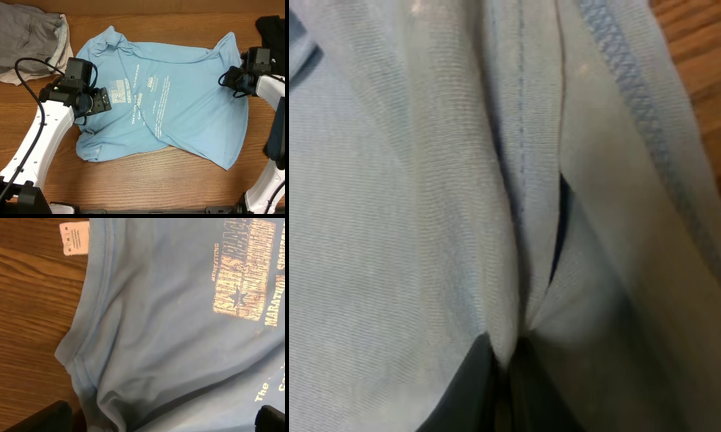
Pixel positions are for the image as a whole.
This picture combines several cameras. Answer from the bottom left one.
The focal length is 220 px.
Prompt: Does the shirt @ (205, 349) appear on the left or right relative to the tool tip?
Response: Right.

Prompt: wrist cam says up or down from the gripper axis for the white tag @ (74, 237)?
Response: Up.

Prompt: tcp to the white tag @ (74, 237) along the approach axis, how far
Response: 13.2 centimetres.

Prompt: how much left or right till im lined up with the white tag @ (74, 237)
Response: Left by 7.7 centimetres.

